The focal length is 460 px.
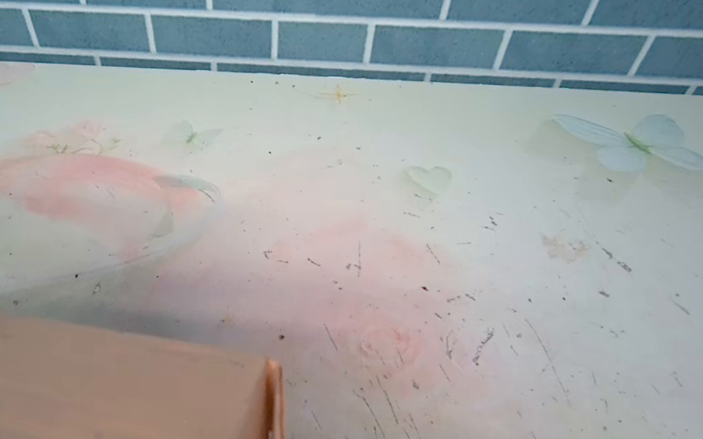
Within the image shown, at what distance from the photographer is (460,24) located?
0.497m

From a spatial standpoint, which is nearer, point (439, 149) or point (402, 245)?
point (402, 245)

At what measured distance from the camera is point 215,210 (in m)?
0.332

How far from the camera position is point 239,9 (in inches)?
18.43

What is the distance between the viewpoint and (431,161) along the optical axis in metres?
0.411

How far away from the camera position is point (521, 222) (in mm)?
367

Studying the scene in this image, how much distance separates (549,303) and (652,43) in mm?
327

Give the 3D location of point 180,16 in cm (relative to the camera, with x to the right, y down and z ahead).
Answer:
(-17.3, -18.9, 46.7)

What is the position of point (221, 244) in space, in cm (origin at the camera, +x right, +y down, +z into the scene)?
(-8.9, 1.7, 30.8)

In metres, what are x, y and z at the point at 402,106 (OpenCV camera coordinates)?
(0.042, -0.096, 0.472)

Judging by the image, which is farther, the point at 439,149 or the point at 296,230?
the point at 439,149

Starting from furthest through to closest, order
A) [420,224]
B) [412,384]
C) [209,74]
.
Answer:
[209,74]
[420,224]
[412,384]

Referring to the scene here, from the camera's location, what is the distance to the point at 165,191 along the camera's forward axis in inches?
13.39

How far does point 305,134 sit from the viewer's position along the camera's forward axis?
41.8cm

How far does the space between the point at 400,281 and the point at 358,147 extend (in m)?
0.146

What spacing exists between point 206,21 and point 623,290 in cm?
41.2

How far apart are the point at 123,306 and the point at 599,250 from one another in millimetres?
315

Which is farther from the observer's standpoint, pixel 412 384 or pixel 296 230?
pixel 296 230

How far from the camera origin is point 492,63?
1.714 feet

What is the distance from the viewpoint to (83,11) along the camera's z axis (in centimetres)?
45.2

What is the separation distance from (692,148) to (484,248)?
245 millimetres

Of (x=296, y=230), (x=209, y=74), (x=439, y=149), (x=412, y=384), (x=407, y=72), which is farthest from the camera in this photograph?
(x=407, y=72)

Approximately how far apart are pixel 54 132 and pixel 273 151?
19.6 cm
